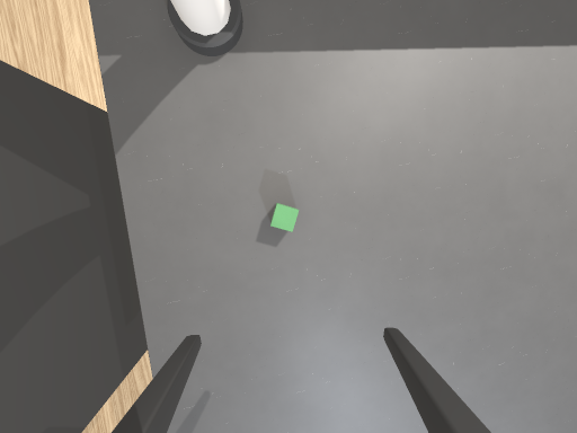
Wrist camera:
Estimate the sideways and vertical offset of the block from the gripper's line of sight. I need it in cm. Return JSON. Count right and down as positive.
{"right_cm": -0.5, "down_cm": -1.1}
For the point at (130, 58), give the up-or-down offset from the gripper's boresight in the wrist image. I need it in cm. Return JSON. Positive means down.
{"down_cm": -21.5}
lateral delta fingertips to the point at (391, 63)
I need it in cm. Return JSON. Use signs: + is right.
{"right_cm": 15.1}
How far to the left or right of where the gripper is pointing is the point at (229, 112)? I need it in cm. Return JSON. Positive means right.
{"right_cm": -8.3}
